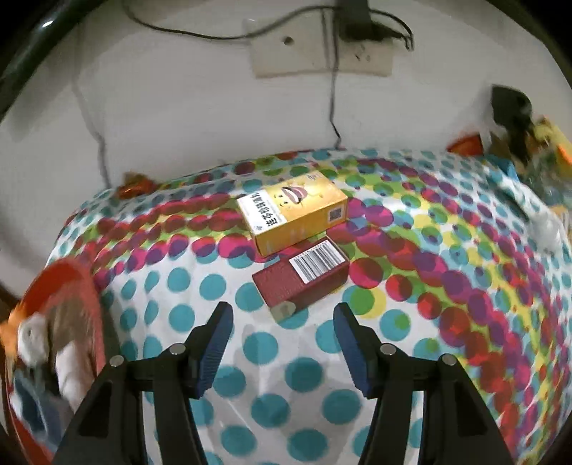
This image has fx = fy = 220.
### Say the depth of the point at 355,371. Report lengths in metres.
0.077

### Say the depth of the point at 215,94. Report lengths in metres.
0.214

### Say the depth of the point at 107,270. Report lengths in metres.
0.201

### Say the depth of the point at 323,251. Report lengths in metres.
0.148

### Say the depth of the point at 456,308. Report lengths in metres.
0.130

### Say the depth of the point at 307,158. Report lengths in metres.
0.271

